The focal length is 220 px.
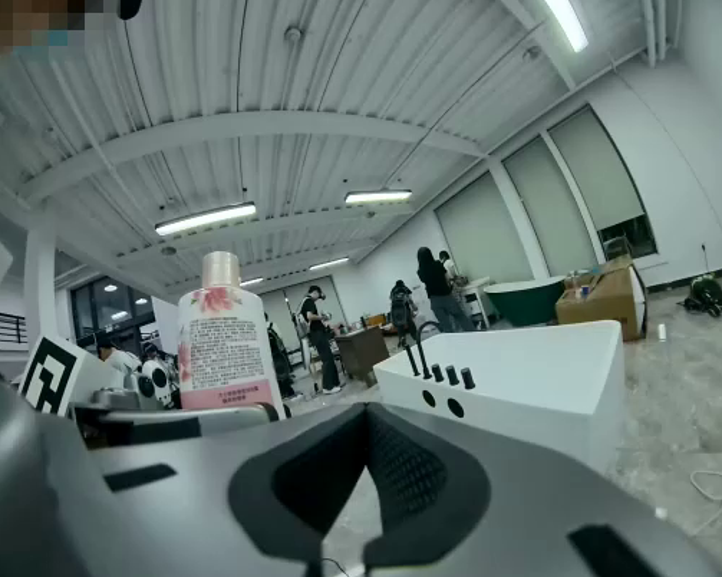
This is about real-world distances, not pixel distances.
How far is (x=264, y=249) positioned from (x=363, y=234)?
2505 millimetres

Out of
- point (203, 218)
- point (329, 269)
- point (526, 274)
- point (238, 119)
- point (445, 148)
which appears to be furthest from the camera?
point (329, 269)

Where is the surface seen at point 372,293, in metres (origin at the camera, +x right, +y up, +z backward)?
(0.370, -0.162, -6.948)

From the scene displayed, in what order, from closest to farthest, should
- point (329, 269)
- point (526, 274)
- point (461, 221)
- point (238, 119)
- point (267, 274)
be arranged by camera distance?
point (238, 119) → point (526, 274) → point (461, 221) → point (267, 274) → point (329, 269)

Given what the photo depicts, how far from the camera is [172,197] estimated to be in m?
1.981

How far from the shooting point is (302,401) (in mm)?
3185

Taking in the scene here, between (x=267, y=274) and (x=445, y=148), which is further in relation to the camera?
(x=267, y=274)

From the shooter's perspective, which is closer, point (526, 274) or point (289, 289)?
point (526, 274)

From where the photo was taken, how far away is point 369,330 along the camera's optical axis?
298.6cm

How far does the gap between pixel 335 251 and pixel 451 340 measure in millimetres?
4145

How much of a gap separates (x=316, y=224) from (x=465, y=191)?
116.59 inches

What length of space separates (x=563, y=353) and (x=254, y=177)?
3.238 metres

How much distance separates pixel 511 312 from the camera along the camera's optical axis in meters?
2.875

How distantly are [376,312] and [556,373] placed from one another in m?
5.959

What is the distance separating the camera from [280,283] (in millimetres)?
5351

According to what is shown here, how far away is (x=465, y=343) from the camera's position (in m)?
1.651

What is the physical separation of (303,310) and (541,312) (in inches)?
136.41

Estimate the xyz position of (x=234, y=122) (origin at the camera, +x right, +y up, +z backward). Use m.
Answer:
(-1.089, 1.437, -1.470)

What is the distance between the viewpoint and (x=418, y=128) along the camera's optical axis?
2.368 metres

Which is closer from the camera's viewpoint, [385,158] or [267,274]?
[385,158]

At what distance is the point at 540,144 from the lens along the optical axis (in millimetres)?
2383

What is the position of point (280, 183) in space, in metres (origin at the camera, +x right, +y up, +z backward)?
(-1.075, 1.416, -2.667)

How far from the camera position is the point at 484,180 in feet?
11.283
